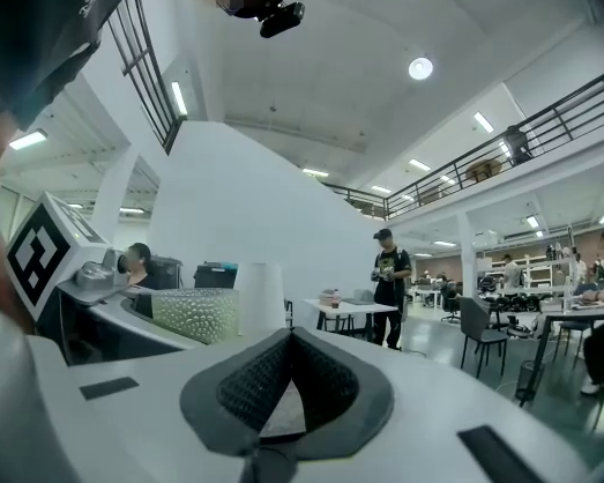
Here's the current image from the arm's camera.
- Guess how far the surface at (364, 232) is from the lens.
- 3.16 metres
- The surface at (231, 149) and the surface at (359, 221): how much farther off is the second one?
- 0.56 metres
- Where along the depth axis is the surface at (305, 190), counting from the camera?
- 2.86 metres
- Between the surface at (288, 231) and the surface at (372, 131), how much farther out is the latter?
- 2.56 metres
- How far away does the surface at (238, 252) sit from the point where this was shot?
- 2.37 metres
